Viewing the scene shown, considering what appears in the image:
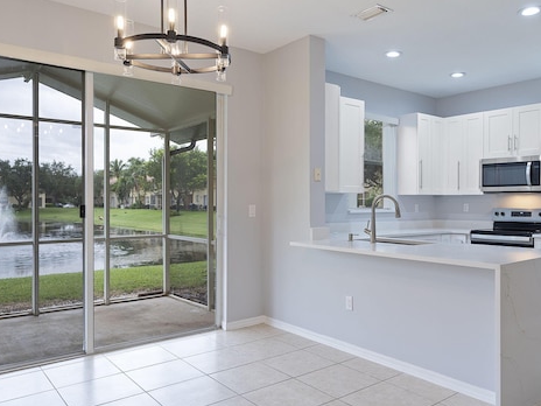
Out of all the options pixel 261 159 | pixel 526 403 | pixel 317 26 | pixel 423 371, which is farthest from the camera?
pixel 261 159

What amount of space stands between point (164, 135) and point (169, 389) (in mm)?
2431

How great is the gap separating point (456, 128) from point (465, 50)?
1630mm

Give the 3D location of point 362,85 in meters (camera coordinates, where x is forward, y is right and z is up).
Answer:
(5.39, 1.14, 1.45)

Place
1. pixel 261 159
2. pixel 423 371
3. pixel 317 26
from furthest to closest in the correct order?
pixel 261 159
pixel 317 26
pixel 423 371

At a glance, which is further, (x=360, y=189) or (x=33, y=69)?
(x=360, y=189)

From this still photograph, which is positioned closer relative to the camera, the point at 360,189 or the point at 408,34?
the point at 408,34

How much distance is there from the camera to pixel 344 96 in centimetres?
524

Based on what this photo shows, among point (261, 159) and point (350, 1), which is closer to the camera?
point (350, 1)

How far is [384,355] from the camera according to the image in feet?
11.0

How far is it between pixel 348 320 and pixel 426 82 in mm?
3342

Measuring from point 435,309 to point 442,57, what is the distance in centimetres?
275

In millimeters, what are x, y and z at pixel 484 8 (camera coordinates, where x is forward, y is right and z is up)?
(3269, 1649, 1496)

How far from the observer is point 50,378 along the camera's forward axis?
3.23 m

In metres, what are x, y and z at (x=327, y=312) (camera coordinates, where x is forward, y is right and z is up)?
(3.86, 0.50, -0.95)

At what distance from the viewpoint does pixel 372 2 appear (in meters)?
3.25

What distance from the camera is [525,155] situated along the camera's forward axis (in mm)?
4949

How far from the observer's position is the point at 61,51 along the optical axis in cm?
345

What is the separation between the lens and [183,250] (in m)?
4.72

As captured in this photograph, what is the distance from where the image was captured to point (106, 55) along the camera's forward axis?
3.63m

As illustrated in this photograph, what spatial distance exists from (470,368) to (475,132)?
11.7 ft

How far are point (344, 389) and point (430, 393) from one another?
1.82 feet

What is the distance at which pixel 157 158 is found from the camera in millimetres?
4479
